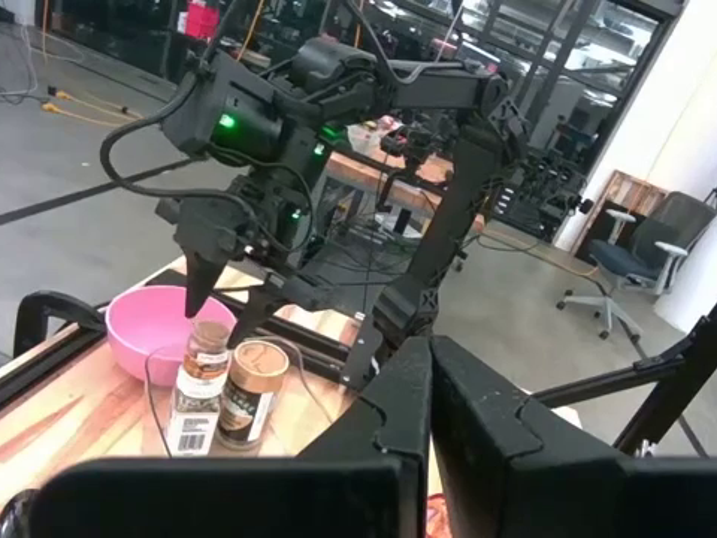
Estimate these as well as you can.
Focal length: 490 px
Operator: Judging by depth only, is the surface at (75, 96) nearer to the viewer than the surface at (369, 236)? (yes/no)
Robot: No.
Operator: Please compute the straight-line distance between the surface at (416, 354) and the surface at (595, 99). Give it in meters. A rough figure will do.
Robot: Around 5.1 metres.
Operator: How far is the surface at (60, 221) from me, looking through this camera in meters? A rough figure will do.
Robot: Around 2.4 metres.
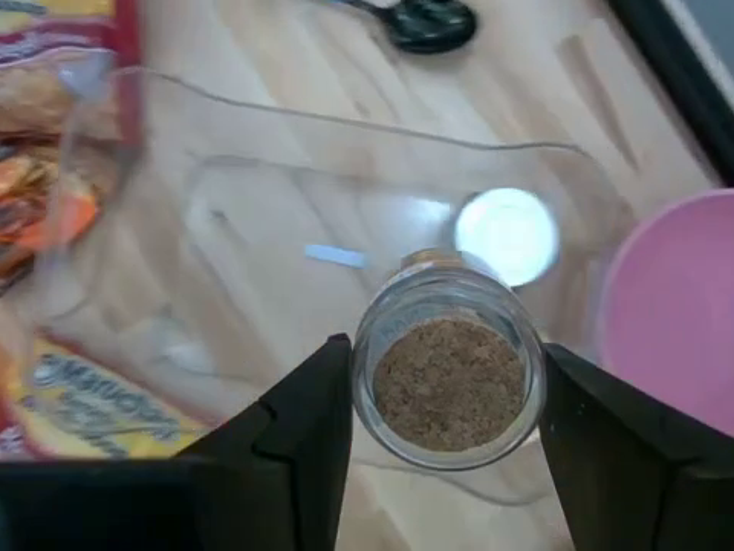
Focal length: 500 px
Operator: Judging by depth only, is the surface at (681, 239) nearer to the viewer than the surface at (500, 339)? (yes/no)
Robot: No.
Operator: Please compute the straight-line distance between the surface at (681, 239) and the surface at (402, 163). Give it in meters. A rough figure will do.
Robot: Around 0.2 metres.
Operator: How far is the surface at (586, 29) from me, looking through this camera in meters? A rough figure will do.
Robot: Around 0.3 metres.
